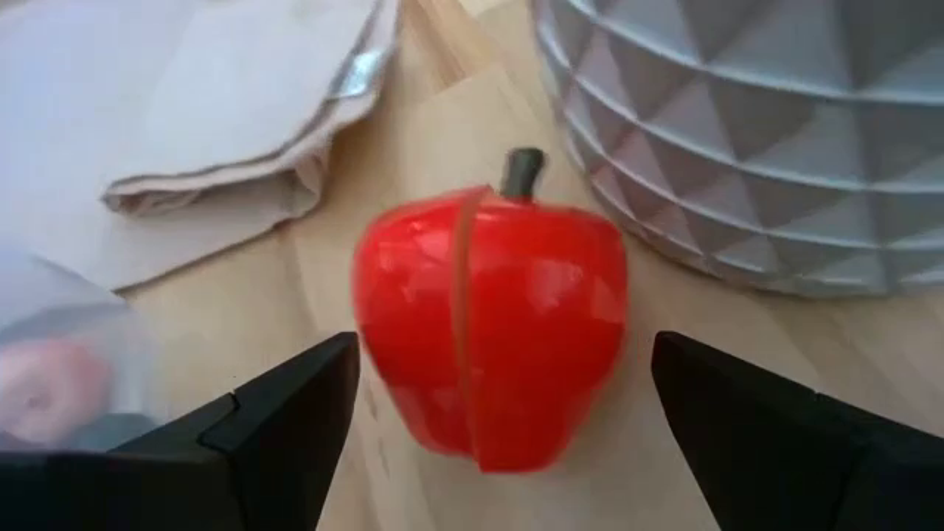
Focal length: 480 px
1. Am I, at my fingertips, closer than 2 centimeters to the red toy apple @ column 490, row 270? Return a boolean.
False
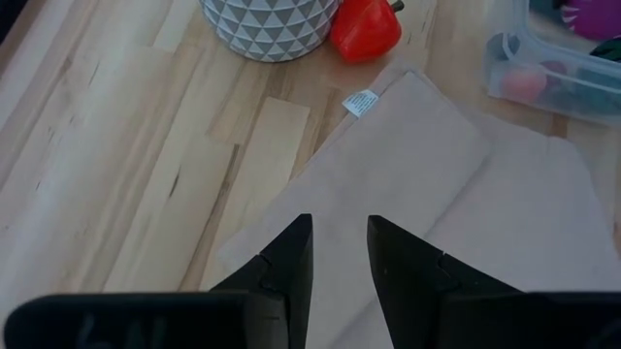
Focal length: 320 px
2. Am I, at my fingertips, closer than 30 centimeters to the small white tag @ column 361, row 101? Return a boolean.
True
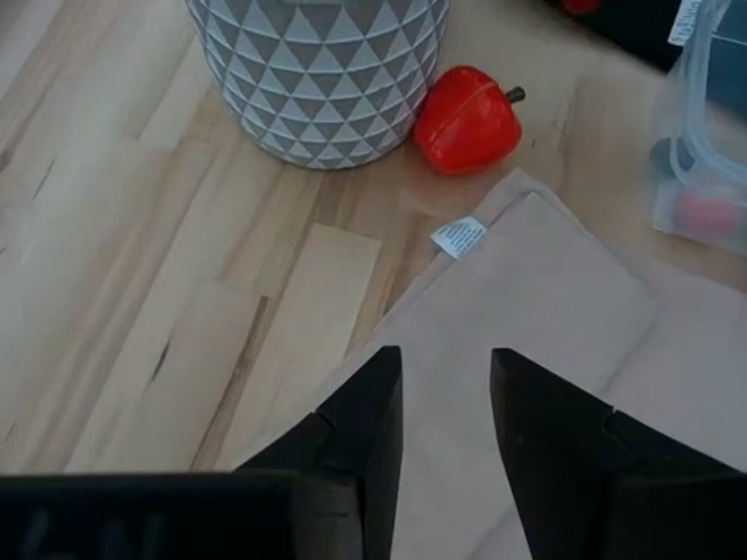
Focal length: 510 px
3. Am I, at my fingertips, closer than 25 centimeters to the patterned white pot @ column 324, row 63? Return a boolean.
True
